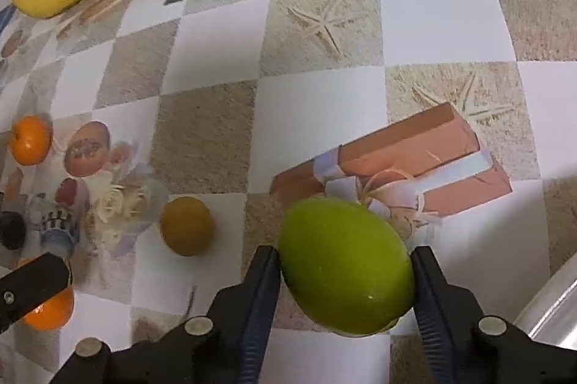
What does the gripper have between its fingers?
It has a green, mango-like fruit between its fingers.
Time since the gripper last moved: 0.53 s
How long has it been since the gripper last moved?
It has been 0.53 s since the gripper last moved.
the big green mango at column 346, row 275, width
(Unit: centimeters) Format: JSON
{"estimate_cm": 3.9}
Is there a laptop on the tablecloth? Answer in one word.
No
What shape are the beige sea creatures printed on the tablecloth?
They are star-shaped.
